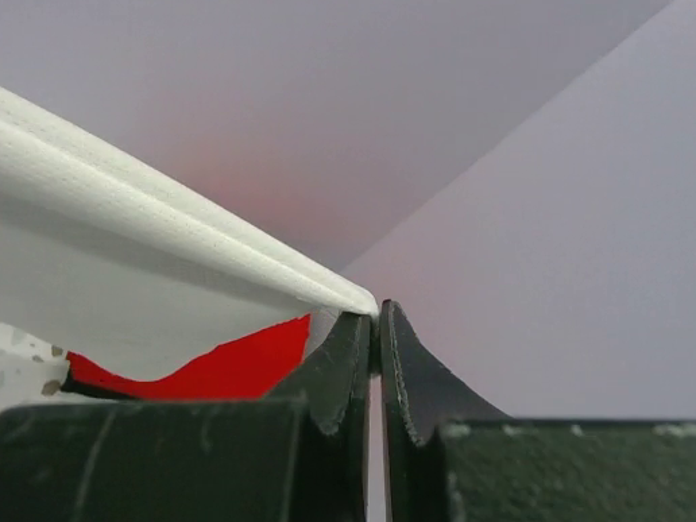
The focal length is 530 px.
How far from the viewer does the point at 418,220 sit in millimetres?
680

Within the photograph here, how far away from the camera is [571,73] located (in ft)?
1.719

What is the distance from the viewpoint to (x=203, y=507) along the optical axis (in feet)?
0.101

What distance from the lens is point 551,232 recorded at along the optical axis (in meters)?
0.486

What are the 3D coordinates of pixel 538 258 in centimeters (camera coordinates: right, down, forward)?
(17.8, -0.3, 48.6)

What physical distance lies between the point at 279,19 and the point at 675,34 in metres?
0.355

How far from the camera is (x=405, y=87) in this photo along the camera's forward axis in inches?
21.31

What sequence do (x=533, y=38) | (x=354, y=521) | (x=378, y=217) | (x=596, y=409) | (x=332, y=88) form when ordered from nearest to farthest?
(x=354, y=521) < (x=596, y=409) < (x=533, y=38) < (x=332, y=88) < (x=378, y=217)

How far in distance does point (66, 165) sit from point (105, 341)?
5.8 centimetres

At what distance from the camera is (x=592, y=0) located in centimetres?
46.2

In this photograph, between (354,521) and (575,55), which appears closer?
(354,521)

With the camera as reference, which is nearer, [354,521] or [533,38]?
[354,521]

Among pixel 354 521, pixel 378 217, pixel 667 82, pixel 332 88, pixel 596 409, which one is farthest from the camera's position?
pixel 378 217

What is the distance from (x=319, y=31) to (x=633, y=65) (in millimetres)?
296

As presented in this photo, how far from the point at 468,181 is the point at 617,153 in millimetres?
192

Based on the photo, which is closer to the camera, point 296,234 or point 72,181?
point 72,181

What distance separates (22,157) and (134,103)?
1.610ft

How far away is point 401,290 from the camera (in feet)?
2.141

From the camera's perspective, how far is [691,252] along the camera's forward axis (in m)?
0.367

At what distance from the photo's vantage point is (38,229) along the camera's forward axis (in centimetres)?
12.8

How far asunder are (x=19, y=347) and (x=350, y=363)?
22.42 inches

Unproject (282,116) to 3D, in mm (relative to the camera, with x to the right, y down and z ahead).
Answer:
(-70, -155, 573)

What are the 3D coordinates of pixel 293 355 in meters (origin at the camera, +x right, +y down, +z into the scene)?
(-0.070, 0.121, 0.693)
